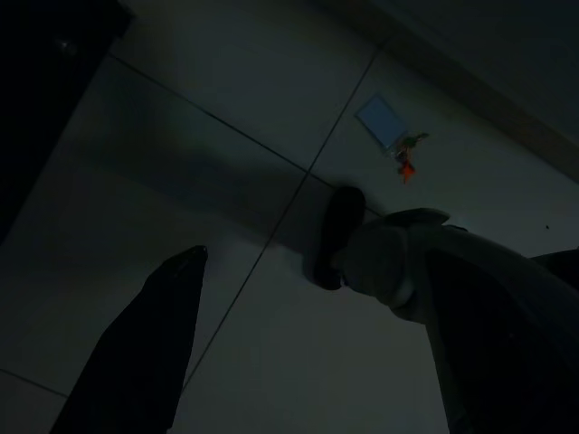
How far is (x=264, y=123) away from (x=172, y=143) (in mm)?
151

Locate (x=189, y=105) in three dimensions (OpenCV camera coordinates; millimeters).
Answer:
(-163, -175, 583)

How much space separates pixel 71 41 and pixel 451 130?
1.944ft

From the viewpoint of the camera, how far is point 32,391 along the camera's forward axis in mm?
611

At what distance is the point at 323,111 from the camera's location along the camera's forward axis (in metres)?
0.612

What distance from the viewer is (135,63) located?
0.565 metres

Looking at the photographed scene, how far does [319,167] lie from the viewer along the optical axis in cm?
62.4

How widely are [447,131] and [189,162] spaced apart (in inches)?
17.52

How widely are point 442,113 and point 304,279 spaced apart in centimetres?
37.8

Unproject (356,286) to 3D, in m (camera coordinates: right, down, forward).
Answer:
(0.068, 0.075, 0.392)

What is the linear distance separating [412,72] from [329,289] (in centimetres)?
39.7

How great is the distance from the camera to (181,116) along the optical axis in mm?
584

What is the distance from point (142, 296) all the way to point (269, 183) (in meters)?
0.535

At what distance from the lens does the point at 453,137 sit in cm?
65.0

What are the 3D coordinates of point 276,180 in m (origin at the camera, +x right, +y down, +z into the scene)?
(-0.027, -0.059, 0.618)

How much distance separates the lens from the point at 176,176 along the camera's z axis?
595 mm

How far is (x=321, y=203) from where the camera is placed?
63.4cm

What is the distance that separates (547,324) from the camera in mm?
74
